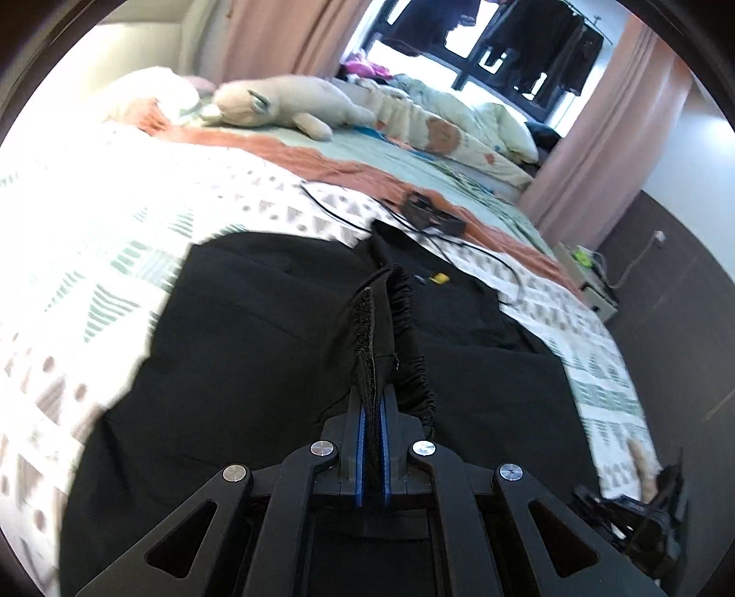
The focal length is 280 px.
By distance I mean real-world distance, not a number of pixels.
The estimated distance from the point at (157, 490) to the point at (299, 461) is 14.5 cm.
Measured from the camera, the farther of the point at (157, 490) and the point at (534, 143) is the point at (534, 143).
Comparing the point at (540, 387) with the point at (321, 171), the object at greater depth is the point at (321, 171).
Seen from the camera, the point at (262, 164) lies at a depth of 44.3 cm.
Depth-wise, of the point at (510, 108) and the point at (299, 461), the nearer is the point at (299, 461).
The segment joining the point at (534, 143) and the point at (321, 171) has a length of 139.2 cm.
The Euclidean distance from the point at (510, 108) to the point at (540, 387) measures 218.5 cm.
